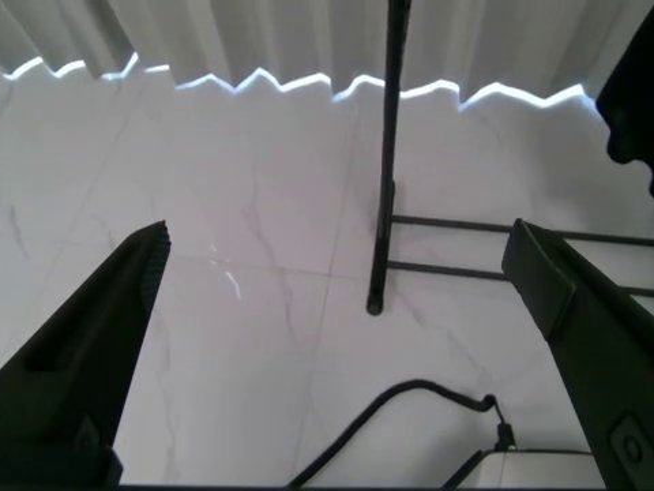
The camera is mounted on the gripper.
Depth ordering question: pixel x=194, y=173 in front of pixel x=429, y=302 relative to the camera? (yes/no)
No.
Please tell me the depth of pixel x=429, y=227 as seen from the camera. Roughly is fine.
Roughly 4 ft.
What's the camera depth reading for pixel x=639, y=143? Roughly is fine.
Roughly 3 ft.
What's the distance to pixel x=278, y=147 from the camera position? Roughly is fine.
Roughly 4 ft.
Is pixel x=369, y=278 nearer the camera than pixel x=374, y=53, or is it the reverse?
Pixel x=369, y=278.
